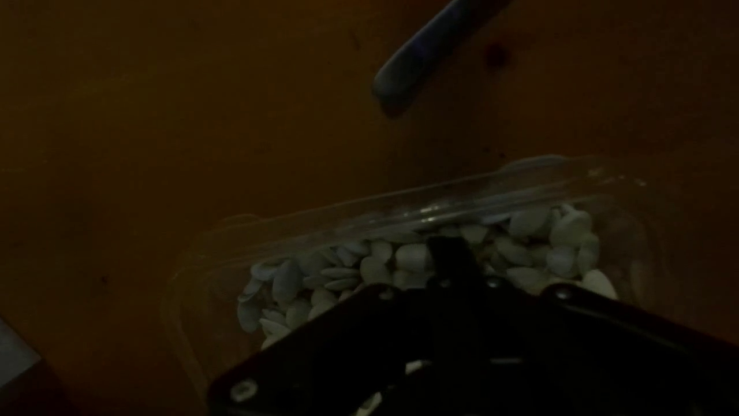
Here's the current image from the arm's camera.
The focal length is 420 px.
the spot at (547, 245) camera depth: 0.17 meters
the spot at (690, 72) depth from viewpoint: 0.17 meters
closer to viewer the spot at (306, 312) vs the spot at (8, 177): the spot at (306, 312)
